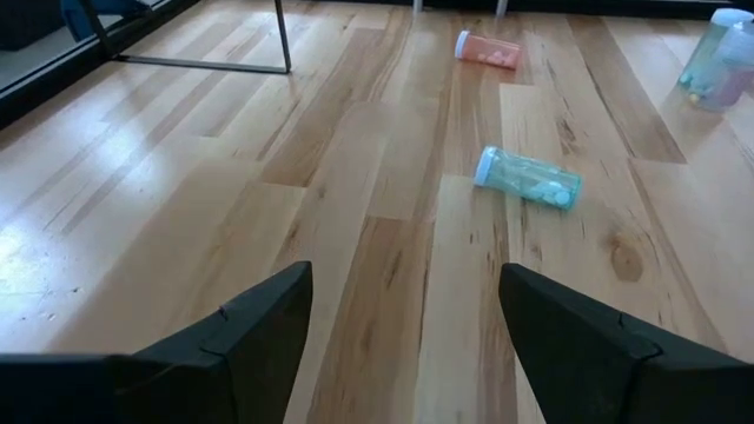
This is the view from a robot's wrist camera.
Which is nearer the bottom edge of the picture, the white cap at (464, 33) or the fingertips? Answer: the fingertips
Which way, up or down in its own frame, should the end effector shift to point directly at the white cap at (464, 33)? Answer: up
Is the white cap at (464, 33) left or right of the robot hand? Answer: right
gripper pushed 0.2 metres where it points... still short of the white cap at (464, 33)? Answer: yes
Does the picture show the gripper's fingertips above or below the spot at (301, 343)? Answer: above
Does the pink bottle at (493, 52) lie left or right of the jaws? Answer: right
